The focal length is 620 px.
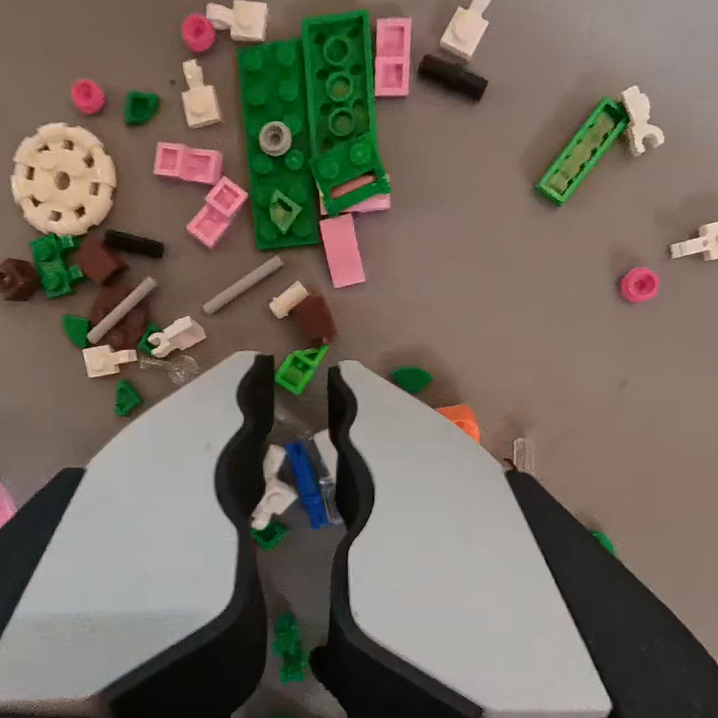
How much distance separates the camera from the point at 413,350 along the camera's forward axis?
0.529ft

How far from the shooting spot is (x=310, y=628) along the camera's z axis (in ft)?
0.547

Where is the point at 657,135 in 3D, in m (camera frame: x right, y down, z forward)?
(0.065, -0.048, 0.150)

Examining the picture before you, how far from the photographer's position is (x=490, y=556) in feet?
0.263

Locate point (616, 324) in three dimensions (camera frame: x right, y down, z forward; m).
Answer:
(0.061, -0.007, 0.158)

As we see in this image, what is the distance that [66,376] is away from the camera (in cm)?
16.7

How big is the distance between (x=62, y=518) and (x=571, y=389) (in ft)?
0.406

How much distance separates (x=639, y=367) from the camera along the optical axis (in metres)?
0.159

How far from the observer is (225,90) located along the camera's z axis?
15.9cm

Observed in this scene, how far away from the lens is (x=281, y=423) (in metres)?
0.164

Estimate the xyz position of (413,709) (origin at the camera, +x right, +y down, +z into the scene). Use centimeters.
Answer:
(0.6, 3.8, 6.5)

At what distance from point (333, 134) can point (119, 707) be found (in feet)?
0.436

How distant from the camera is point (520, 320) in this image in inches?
6.27

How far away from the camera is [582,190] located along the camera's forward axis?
0.157m
